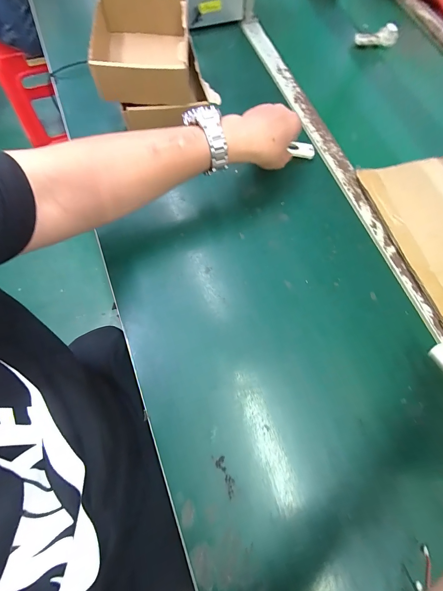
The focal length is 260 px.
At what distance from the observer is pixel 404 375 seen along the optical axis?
1.134 feet

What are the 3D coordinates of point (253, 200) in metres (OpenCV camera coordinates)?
(0.053, -0.154, 0.424)

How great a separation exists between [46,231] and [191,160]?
7.03 inches

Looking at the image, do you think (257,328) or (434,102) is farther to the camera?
(434,102)

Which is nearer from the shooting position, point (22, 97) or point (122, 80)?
point (122, 80)

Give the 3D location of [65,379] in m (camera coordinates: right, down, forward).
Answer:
(-0.182, 0.098, 0.306)

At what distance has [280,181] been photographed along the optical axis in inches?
17.11

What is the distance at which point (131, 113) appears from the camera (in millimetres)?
405

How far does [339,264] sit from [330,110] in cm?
60.5

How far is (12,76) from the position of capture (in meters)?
0.951

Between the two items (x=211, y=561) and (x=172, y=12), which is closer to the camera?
(x=211, y=561)

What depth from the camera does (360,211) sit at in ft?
1.413

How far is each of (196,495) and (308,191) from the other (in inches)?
17.86

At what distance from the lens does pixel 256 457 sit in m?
0.311

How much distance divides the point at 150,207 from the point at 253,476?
39.4 centimetres

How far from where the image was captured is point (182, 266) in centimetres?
38.4

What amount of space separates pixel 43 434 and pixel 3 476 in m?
0.074

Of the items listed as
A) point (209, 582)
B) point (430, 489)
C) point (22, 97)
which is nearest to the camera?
point (209, 582)

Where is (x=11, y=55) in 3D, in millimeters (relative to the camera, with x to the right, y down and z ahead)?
(-706, -810, 883)

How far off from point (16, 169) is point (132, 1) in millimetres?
381

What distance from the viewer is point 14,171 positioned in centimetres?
24.4

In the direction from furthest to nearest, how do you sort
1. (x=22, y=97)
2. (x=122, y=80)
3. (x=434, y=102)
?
(x=22, y=97)
(x=434, y=102)
(x=122, y=80)

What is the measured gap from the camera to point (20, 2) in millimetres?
752
